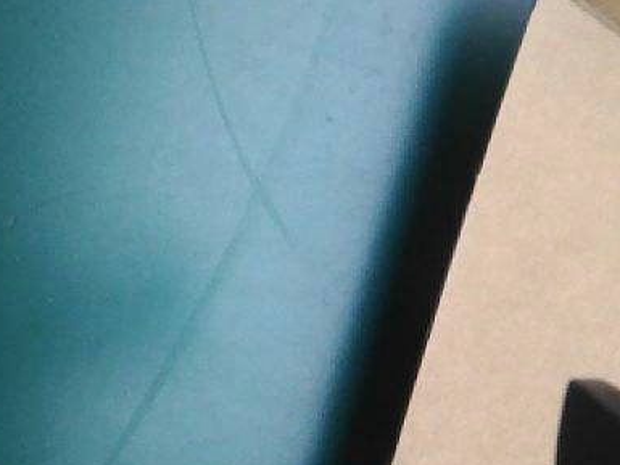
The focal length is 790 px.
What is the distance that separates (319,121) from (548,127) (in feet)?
0.274

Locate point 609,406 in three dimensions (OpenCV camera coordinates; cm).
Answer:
(3.9, 2.3, 10.9)

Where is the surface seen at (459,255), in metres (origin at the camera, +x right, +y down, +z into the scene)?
(0.050, 0.008, 0.273)

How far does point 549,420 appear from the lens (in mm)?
304

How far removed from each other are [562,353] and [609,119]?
0.300ft

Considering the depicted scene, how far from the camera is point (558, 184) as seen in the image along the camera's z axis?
12.06 inches

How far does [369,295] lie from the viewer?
0.924 ft

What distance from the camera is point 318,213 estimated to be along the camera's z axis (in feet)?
0.902

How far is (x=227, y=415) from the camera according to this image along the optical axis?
0.263m

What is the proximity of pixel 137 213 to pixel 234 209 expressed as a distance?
0.032m

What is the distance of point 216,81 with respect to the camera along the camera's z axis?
26.3cm

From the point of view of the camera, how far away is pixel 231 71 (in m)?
0.265

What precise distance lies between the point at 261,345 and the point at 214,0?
4.57 inches

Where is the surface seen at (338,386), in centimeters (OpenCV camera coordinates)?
(1.0, 5.4, 27.7)

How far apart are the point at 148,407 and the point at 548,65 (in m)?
0.180

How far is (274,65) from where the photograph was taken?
27.0cm

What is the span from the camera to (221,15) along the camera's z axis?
26.4 cm

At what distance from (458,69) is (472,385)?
113 mm
